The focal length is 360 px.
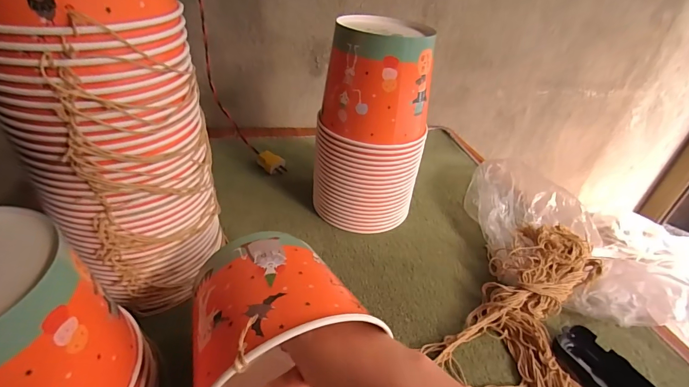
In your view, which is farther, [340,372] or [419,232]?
[419,232]

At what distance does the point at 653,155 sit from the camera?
4.028 feet

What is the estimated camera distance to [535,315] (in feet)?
1.392

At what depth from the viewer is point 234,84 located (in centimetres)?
76.5

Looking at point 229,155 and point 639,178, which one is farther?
point 639,178

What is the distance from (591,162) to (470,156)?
0.654 metres

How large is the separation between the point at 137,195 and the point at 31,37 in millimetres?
142

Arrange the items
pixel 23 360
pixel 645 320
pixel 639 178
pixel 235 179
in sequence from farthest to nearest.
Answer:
pixel 639 178, pixel 235 179, pixel 645 320, pixel 23 360

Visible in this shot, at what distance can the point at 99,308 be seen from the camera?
0.276 meters

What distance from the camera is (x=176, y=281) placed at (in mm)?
419

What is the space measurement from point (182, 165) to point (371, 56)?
0.805 ft

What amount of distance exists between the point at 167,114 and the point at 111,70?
6.0 cm

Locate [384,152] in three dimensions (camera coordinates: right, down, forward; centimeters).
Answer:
(5.4, -5.4, 48.0)

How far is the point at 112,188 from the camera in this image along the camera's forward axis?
319mm

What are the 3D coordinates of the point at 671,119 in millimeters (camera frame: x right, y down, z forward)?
(1062, -241, 1148)

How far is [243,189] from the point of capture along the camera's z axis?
0.586 meters

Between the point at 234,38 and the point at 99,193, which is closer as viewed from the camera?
the point at 99,193

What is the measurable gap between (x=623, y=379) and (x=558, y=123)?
83.4 centimetres

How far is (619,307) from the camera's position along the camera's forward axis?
1.458ft

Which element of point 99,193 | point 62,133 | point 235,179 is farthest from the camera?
point 235,179

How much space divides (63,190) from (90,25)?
150 millimetres

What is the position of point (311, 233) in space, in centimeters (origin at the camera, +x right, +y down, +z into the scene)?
(-5.0, 6.2, 54.8)

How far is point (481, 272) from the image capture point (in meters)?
0.507
